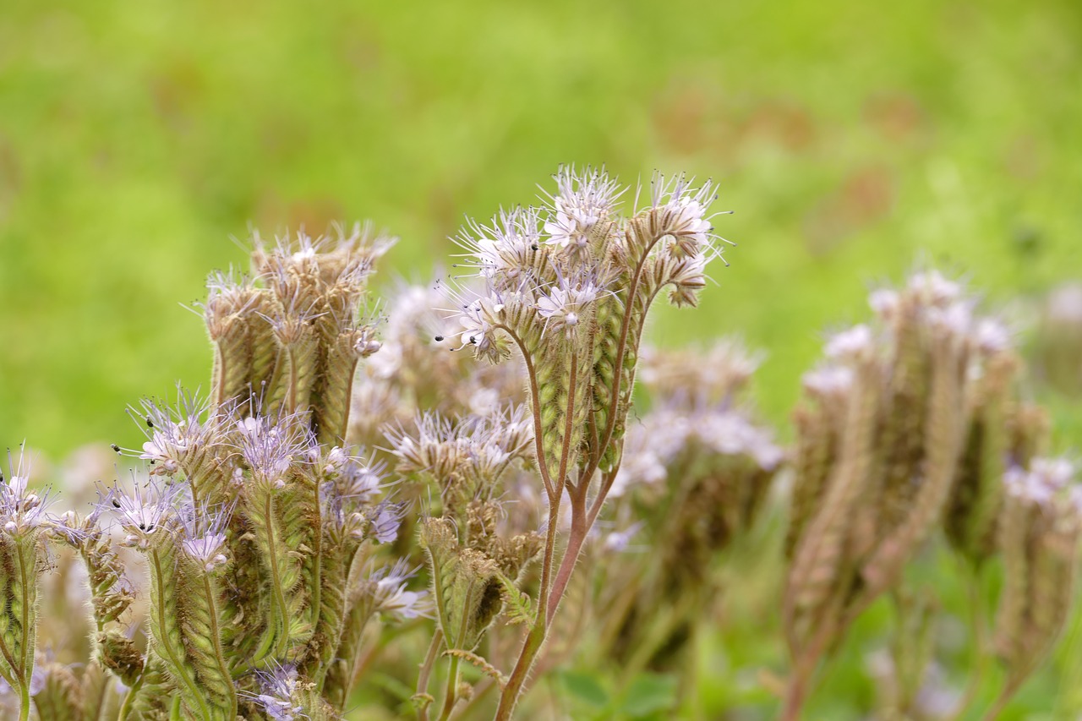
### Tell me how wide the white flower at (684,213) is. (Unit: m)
The white flower at (684,213): about 0.013 metres.

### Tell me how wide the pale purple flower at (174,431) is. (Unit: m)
The pale purple flower at (174,431): about 0.015 metres.

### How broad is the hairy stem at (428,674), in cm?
Probably around 0.2 centimetres.

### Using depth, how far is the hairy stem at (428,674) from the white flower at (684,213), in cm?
9.5 centimetres or so.

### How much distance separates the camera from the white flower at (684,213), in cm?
26.7 centimetres from the camera.

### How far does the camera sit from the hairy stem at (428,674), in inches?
Looks like 11.5 inches.

